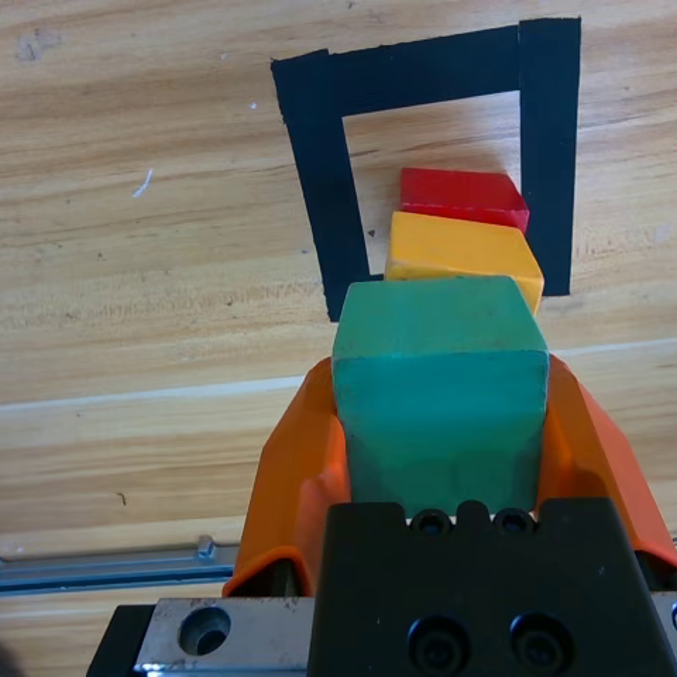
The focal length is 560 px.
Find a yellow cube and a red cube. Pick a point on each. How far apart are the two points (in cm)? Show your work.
Yellow cube: pixel (428, 246), depth ≈ 15.3 cm
Red cube: pixel (473, 196), depth ≈ 18.1 cm
Offset across the image ≈ 2.6 cm
Depth offset = 18.1 - 15.3 = 2.8 cm
Distance = sqrt(offset across the image^2 + depth offset^2) = sqrt(2.6^2 + 2.8^2) = 3.8 cm
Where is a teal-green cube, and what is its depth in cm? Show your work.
Pixel: (440, 360)
Opposite edges: (336, 401), (545, 390)
Apparent size = sqrt((545 - 336)^2 + (401 - 390)^2) = 209 px
Real size ≈ 4.2 cm
Distance = focal length * real size / apparent size = 560 * 4.2 / 209 = 11.3 cm
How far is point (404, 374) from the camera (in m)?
0.11
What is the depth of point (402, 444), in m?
0.12
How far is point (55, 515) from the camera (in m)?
0.31
